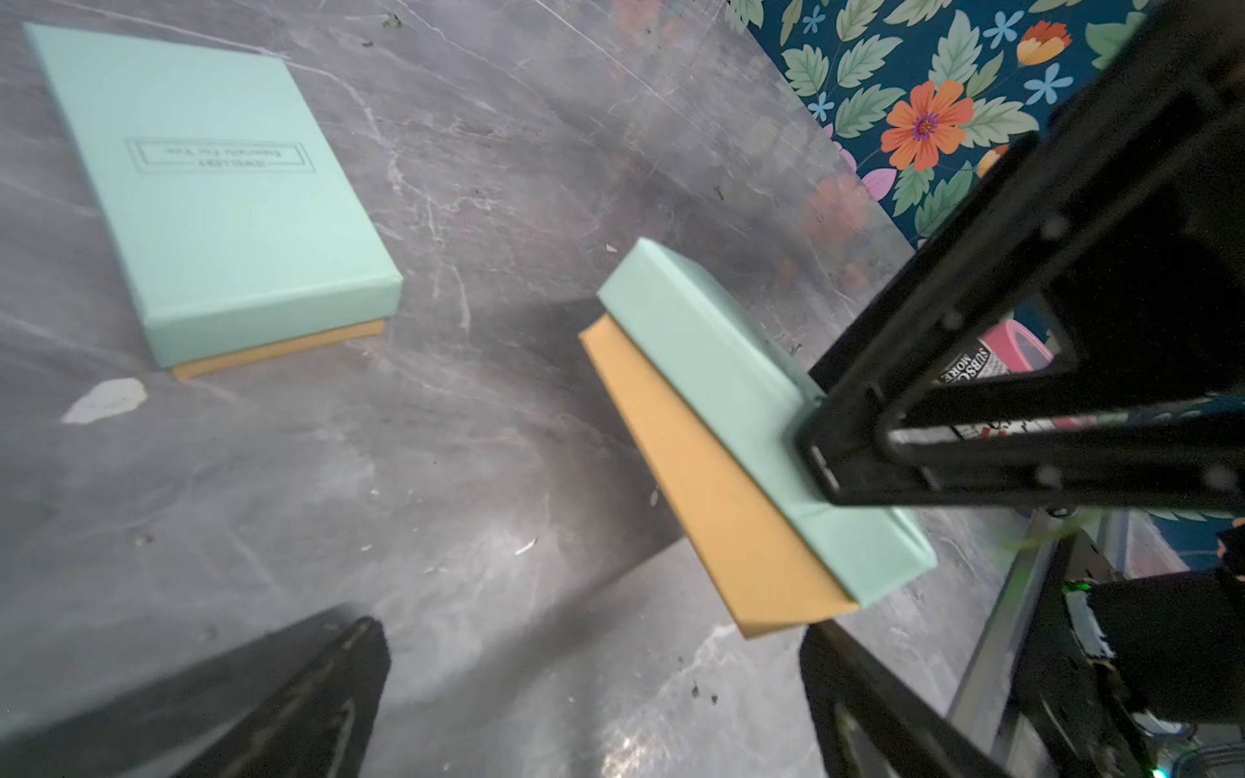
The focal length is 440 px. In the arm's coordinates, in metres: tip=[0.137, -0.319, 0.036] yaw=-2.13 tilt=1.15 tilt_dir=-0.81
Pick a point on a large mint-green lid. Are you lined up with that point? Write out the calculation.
Large mint-green lid: at (253, 255)
Where the gripper would land if it went straight down: (550, 653)
Gap right in the picture: about -0.089 m
Gap up in the picture: about 0.066 m
Picture right, in the arm's axes = (cos(yaw), sin(yaw)) = (cos(-2.13), sin(-2.13)) = (-0.531, -0.848)
Picture up, in the arm's axes = (-sin(yaw), cos(yaw)) = (0.848, -0.531)
Move = gap right * picture right + gap up * picture up = -0.089 * (-0.531, -0.848) + 0.066 * (0.848, -0.531) = (0.103, 0.040) m
Target = tip + move = (0.137, -0.319) + (0.103, 0.040) = (0.240, -0.279) m
Distance to move = sqrt(0.103^2 + 0.040^2) = 0.110 m
Lined up (within 0.02 m)? 0.110 >= 0.02, so no
